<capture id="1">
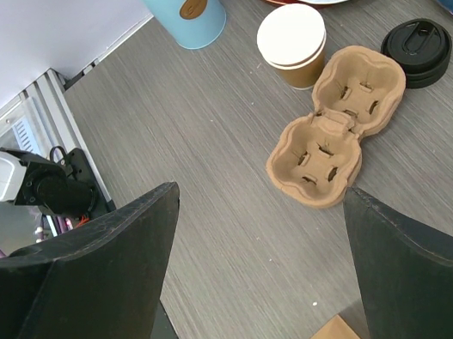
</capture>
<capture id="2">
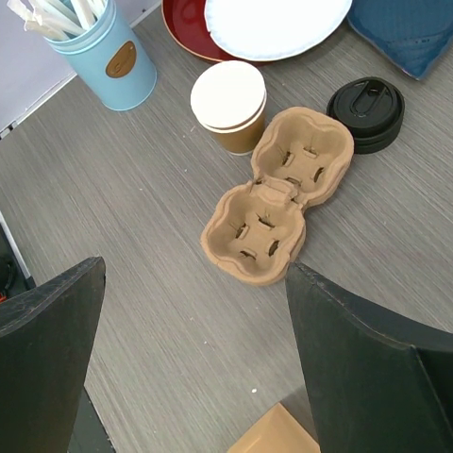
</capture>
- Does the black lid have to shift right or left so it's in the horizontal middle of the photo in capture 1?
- left
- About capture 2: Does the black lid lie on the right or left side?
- right
